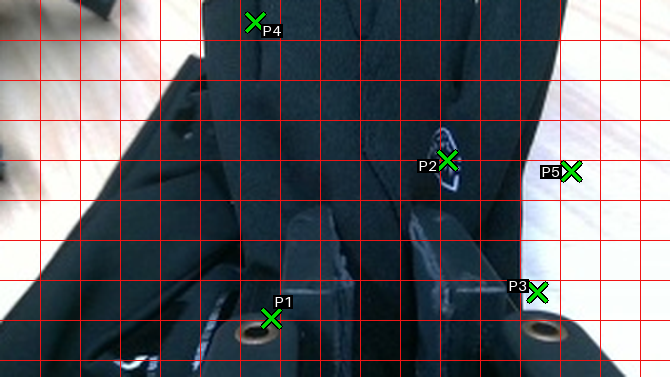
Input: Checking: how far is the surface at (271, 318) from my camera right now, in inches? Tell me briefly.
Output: 2.8 inches or so.
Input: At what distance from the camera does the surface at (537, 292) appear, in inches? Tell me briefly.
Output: That's 6.3 inches.
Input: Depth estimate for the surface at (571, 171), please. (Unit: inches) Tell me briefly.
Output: The camera is 7.0 inches from the surface at (571, 171).
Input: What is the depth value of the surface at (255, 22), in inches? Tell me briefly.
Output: The depth is 4.8 inches.
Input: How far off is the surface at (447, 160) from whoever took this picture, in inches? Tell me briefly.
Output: 4.5 inches or so.
